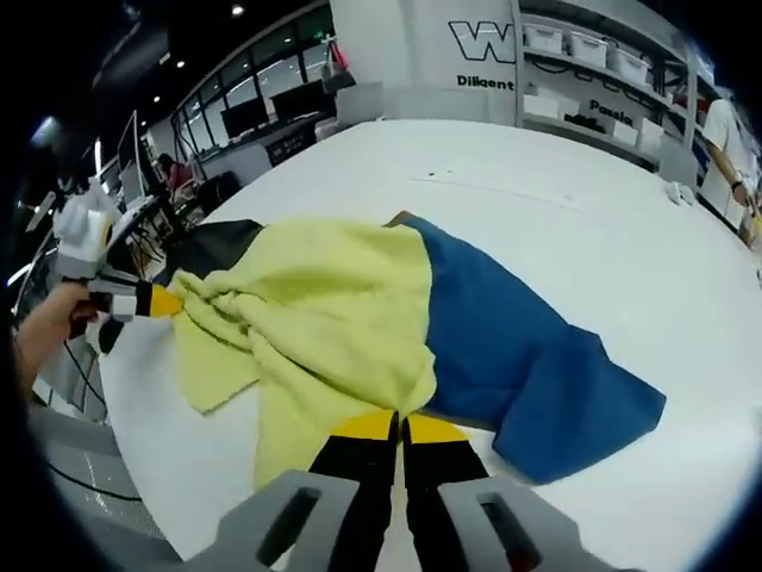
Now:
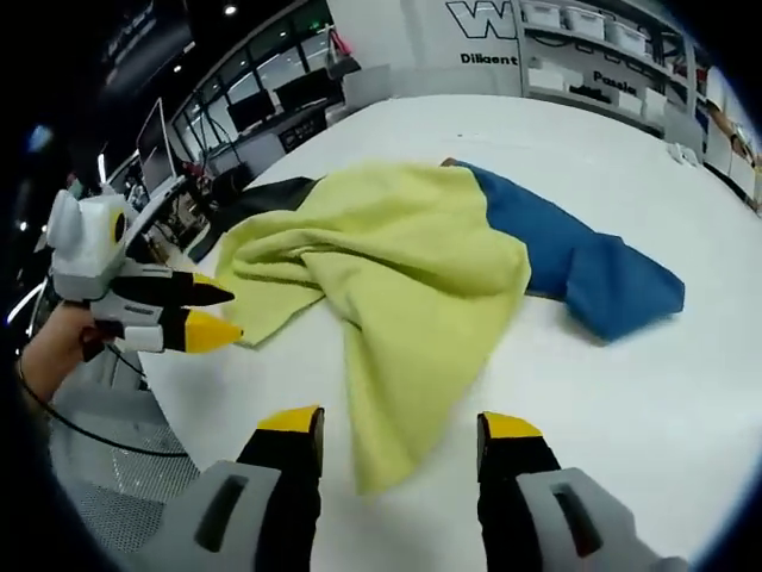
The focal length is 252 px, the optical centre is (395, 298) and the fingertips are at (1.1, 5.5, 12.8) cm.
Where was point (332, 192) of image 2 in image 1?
[270, 249]
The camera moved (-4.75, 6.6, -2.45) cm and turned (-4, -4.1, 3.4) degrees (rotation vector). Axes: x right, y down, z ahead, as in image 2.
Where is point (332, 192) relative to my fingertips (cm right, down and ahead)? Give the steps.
Match in image 1: (270, 249)
Lens distortion: too large to triangulate
Estimated depth ≈ 28.3 cm
Right of the camera ≈ -7.7 cm
Down from the camera ≈ -13.1 cm
Offset = (right, down, depth) - fingertips = (-7.7, -13.1, 28.3) - (1.1, 5.5, 12.8) = (-8.8, -18.6, 15.5) cm
If I closed now, would that point be between the fingertips? no
